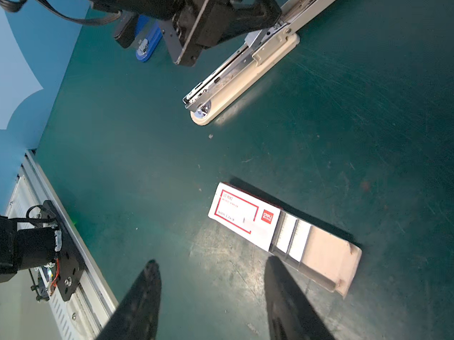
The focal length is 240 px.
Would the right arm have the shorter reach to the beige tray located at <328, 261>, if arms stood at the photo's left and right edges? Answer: yes
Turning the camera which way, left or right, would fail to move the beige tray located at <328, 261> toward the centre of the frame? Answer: left
